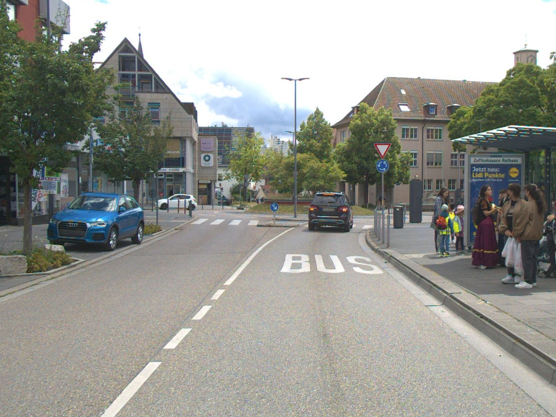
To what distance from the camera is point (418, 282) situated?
443 inches

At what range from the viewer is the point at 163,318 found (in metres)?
7.92

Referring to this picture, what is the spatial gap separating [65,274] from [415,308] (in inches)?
311

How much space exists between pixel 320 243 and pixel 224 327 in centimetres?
1350

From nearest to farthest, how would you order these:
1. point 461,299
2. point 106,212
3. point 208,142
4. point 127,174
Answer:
point 461,299, point 106,212, point 127,174, point 208,142

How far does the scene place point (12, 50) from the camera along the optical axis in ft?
43.2

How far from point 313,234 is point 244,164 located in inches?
2069

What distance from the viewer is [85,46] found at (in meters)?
14.8

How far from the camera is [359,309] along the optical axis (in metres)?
8.45

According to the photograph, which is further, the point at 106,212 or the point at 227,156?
the point at 227,156

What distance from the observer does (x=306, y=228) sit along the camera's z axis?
28772mm

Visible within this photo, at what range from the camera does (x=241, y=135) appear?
79.1 m

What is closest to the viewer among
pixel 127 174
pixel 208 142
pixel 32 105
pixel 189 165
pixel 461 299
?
pixel 461 299

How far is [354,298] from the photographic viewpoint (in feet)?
31.3

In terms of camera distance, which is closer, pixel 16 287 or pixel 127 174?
pixel 16 287

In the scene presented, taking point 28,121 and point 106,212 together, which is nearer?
point 28,121

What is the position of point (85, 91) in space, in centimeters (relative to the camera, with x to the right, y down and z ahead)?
(-393, -229, 1246)

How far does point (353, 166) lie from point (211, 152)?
18763 millimetres

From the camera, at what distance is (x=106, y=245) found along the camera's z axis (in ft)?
58.2

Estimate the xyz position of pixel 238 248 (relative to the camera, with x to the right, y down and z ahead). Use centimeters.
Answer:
(-120, 117, 1836)

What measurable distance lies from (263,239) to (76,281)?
11.2 m

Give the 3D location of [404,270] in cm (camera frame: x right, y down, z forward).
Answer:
(275, 130, 1298)

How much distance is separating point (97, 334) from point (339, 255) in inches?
400
